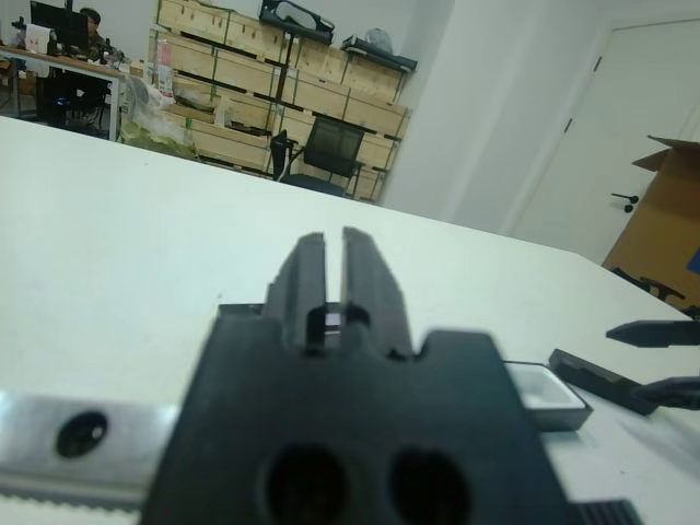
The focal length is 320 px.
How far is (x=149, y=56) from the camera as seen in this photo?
2649mm

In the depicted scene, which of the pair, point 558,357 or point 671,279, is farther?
point 671,279

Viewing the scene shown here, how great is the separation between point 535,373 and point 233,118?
123.58 inches

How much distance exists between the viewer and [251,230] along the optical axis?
0.409 metres

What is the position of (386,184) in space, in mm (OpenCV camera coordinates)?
(492, -751, 3012)

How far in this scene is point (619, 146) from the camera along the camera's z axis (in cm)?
214.2

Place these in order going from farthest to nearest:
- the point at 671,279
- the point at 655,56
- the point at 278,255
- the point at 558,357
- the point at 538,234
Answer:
the point at 538,234 → the point at 655,56 → the point at 671,279 → the point at 278,255 → the point at 558,357

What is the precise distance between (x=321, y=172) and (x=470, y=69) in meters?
1.449

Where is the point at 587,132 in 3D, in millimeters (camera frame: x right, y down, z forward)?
(1923, -999, 2413)

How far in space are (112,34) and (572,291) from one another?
155.51 inches

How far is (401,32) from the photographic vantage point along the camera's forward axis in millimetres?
2948

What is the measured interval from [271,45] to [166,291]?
3.084m

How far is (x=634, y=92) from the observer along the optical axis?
2.088 m

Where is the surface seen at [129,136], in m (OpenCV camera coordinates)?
(-1.402, -0.882, 2.202)

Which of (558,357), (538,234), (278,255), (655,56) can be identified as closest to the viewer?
(558,357)

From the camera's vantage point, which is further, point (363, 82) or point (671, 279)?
point (363, 82)

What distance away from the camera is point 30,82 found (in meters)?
2.884

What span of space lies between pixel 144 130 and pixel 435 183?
2.338 meters

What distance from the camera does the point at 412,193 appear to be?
296.8 centimetres

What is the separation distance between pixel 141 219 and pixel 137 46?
3.546 metres

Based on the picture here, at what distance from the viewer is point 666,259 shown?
162.0 cm

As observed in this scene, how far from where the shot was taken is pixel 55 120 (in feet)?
9.412
